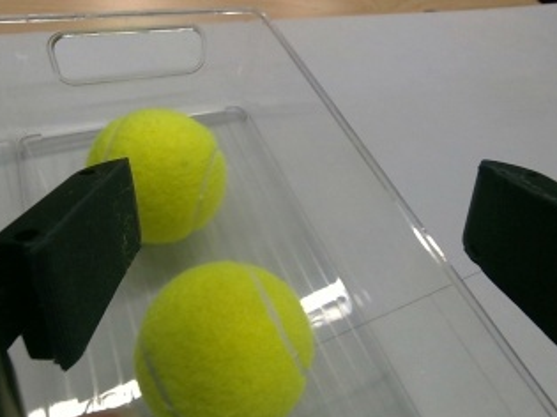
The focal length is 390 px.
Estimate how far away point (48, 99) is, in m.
0.241
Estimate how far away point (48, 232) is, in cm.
6.5
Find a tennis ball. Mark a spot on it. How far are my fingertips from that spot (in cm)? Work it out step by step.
Where the fingertips would meet: pixel (294, 195), depth: about 10.8 cm
Tennis ball: pixel (167, 144), depth: about 17.3 cm
Ahead = object depth - fingertip depth = 17.3 - 10.8 = 6.5 cm
Right of the fingertips: about -5.4 cm
Down from the fingertips: about -2.6 cm
Distance = sqrt(ahead^2 + right^2 + down^2) = sqrt(6.5^2 + (-5.4)^2 + (-2.6)^2) = 8.8 cm
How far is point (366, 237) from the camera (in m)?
0.220
